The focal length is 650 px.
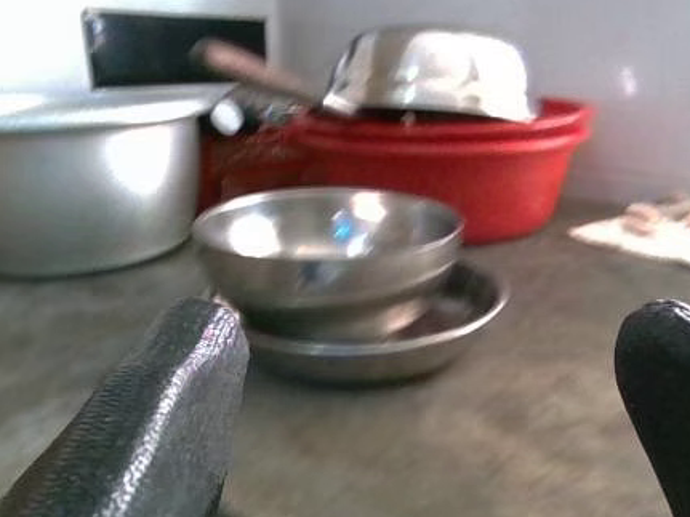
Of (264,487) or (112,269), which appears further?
(112,269)

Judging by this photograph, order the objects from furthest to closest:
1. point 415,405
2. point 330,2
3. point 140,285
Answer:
1. point 330,2
2. point 140,285
3. point 415,405

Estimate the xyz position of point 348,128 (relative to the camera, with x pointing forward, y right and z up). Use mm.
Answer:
(531, 4, 105)

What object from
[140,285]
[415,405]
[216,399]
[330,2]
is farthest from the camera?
[330,2]

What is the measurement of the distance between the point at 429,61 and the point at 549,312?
0.254 metres

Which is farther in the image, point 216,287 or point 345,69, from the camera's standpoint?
point 345,69

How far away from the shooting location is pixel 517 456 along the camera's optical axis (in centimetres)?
26.9

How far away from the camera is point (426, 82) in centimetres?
54.7

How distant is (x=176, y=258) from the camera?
54.8 centimetres

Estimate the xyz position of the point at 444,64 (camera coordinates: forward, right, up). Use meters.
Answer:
(0.551, 0.085, 0.165)

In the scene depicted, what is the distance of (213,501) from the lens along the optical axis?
85mm

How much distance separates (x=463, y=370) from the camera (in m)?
0.341

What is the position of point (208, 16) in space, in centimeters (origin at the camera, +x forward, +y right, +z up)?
(91.5, -18.7, 33.5)

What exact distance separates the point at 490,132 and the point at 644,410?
0.437 meters

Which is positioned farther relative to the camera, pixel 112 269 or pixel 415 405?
pixel 112 269

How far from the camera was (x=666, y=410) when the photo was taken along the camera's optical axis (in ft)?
0.278

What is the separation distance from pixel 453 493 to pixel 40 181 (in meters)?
0.360

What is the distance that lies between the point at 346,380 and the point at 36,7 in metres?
0.672

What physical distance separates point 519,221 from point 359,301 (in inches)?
11.32

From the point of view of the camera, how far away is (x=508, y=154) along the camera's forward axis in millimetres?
516

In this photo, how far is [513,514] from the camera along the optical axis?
9.27 inches

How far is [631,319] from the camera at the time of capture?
0.096m

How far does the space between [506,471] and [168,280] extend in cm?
31.4
